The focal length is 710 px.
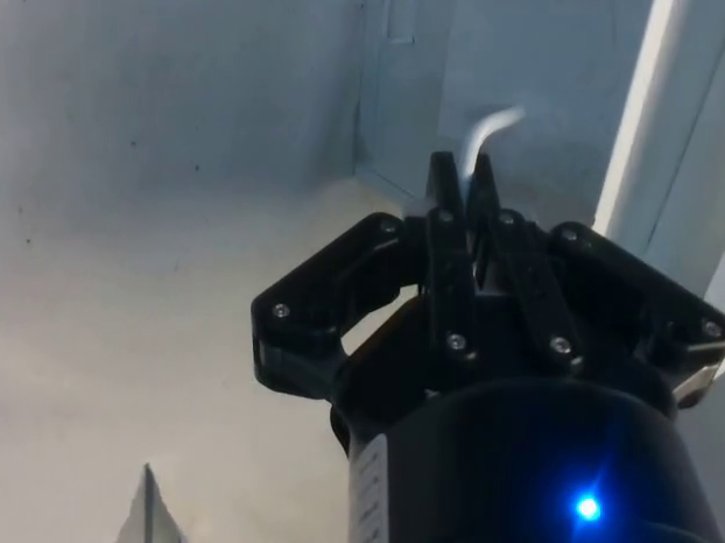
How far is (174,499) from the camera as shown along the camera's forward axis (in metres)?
0.733

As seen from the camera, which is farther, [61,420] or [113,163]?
[61,420]

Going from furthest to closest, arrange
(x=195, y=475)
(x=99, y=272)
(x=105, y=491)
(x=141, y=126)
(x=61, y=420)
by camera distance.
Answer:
(x=195, y=475) > (x=105, y=491) > (x=61, y=420) > (x=99, y=272) > (x=141, y=126)

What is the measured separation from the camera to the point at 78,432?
606 millimetres

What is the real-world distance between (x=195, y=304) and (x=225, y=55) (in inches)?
8.47

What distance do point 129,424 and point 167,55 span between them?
332 millimetres

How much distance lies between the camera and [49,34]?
43.3 centimetres

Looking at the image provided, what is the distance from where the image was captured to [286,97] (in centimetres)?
56.4

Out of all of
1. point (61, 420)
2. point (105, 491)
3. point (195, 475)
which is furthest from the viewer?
point (195, 475)

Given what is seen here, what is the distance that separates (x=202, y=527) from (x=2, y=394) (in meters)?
0.329

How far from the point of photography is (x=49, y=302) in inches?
20.68

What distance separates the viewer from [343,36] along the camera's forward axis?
56.9 cm

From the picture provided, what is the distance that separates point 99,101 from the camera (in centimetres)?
47.3

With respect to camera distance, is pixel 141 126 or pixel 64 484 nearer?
pixel 141 126

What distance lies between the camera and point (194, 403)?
0.679m

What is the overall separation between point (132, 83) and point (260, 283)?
0.227 meters

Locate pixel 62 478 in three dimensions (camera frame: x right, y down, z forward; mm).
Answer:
(-262, 181, 621)

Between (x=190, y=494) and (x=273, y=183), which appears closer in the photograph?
(x=273, y=183)

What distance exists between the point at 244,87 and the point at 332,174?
0.130 m

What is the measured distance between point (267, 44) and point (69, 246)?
0.673 ft

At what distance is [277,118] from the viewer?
569 mm

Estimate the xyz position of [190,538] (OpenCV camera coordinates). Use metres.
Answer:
(-0.190, 0.297, 0.786)

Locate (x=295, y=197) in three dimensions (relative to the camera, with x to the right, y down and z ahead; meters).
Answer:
(-0.059, -0.065, 0.624)
